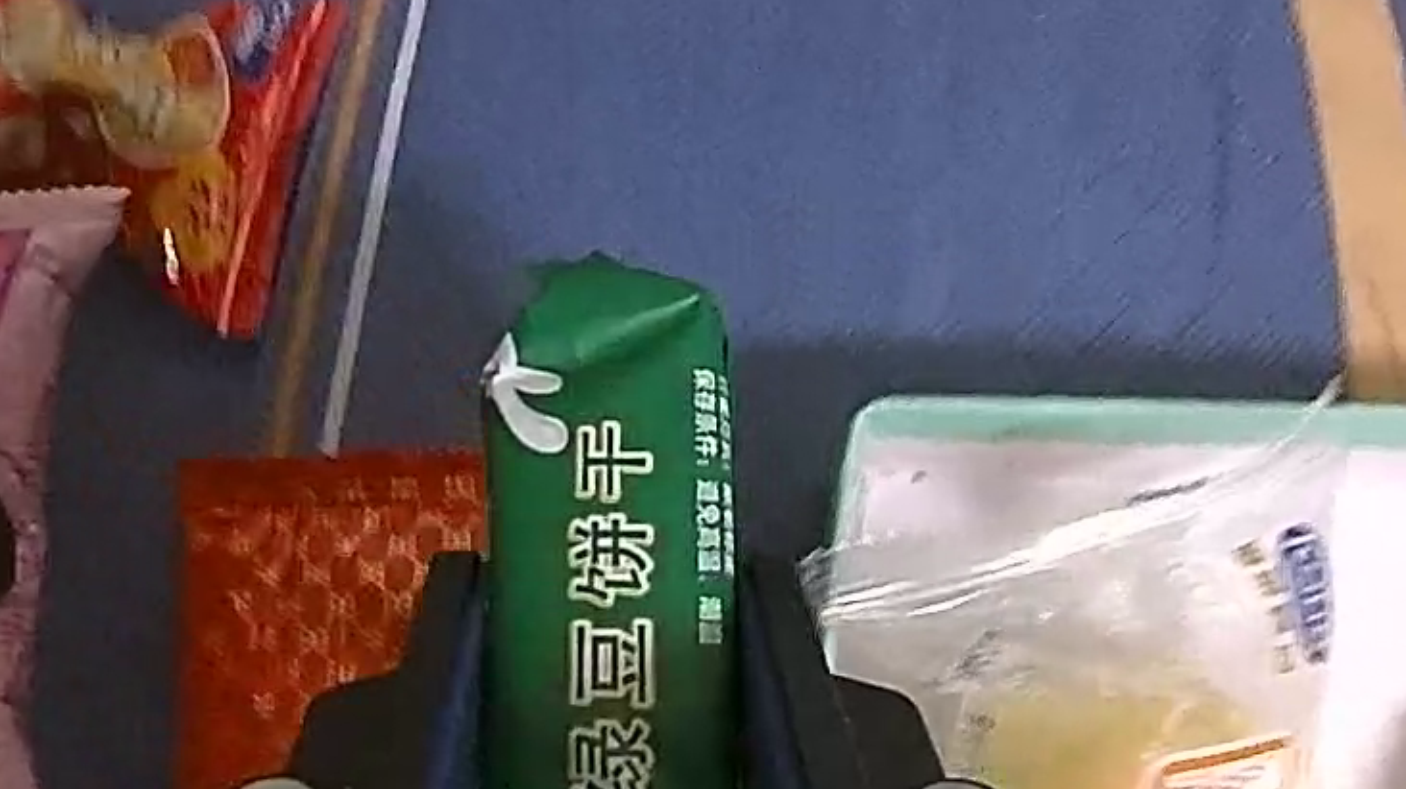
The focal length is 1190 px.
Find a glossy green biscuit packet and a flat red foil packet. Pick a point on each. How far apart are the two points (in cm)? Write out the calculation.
Glossy green biscuit packet: pixel (617, 615), depth ≈ 11.0 cm
Flat red foil packet: pixel (310, 615), depth ≈ 18.8 cm
Difference across the image ≈ 5.5 cm
Depth difference = 18.8 − 11.0 = 7.8 cm
Straight-line distance = √(difference across the image² + depth difference²) = √(5.5² + 7.8²) = 9.5 cm
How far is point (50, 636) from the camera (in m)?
0.197
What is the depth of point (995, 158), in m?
0.221
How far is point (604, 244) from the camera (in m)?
0.220
